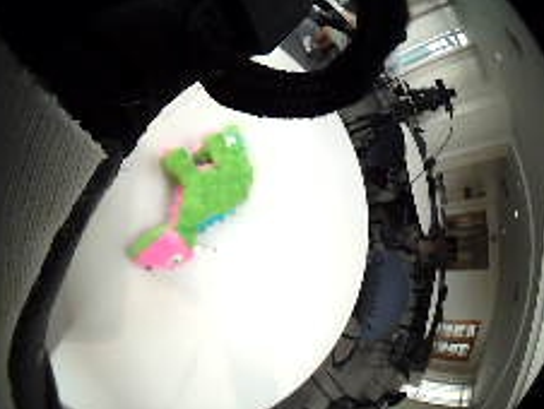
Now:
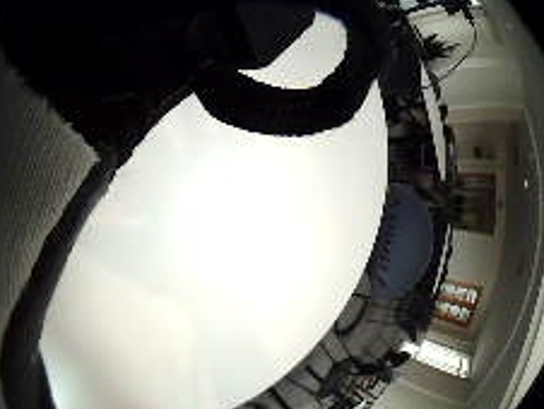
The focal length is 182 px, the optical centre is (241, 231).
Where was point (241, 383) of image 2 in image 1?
[273, 387]
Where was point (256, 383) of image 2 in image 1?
[280, 388]
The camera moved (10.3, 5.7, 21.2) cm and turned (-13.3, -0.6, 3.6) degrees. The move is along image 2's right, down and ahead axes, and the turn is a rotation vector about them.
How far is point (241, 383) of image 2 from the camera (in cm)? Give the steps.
Same point in image 1: (273, 387)
Lens distortion: too large to triangulate
Depth by eye ≈ 22.4 cm
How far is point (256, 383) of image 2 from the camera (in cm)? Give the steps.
Same point in image 1: (280, 388)
Lens distortion: too large to triangulate
Depth by eye ≈ 23.6 cm
